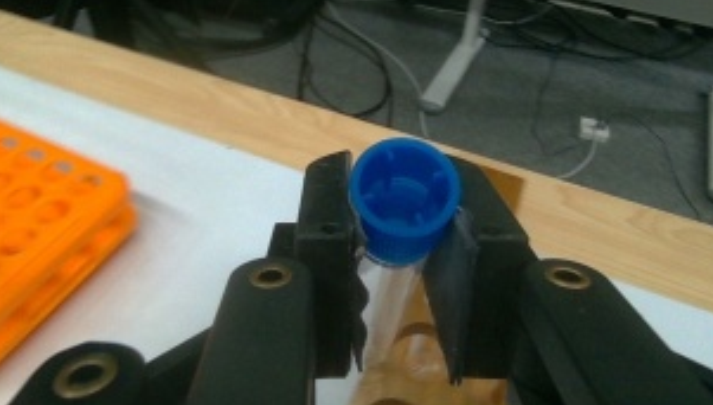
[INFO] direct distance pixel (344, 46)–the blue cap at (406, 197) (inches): 67
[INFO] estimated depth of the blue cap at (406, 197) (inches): 4
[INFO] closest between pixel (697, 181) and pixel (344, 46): pixel (697, 181)
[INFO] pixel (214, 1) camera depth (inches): 58
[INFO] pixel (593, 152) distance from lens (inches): 54
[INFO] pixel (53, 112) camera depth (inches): 15
